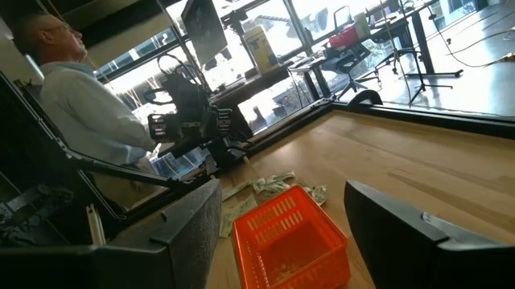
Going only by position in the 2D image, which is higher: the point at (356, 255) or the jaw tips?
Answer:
The jaw tips
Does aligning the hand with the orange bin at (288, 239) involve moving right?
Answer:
Yes
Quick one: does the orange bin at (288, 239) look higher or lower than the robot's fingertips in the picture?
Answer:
Lower
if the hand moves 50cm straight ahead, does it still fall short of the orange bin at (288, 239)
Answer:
No
